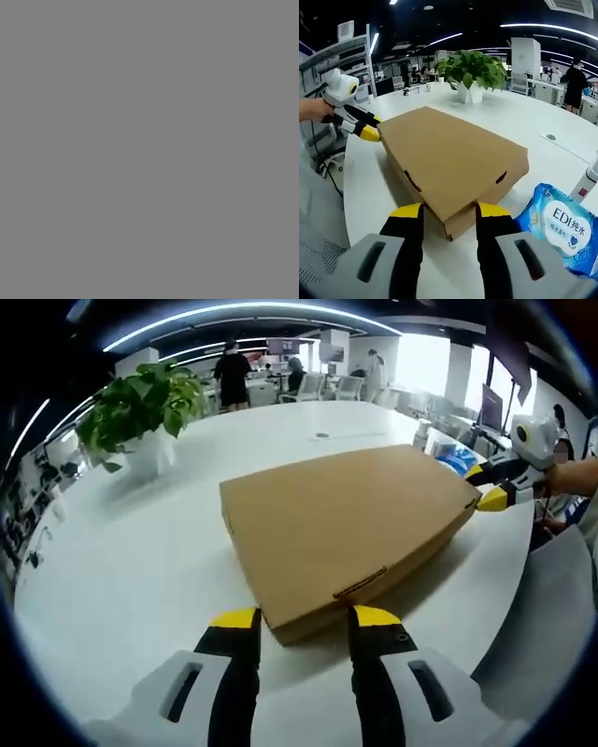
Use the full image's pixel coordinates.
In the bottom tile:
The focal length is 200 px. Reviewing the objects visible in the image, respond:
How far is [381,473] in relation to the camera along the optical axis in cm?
19.1

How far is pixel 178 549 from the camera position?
0.24m

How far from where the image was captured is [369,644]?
0.226ft

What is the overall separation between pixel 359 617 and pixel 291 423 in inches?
26.35

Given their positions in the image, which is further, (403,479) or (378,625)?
(403,479)

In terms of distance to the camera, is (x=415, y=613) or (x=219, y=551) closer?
(x=415, y=613)

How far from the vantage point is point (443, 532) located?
0.14 metres

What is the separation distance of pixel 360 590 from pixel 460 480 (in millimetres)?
216

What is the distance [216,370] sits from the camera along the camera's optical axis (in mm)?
1761

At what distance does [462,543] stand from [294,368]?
2796 mm

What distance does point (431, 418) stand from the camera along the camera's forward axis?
3.31m

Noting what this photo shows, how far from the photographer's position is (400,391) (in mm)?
3472

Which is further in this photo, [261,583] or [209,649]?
[261,583]

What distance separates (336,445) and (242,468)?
246mm

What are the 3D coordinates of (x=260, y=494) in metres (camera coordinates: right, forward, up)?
(-0.039, 0.162, 0.023)

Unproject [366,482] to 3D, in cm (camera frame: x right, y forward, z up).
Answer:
(5.7, 17.8, 3.7)

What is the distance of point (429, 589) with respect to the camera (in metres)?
0.19
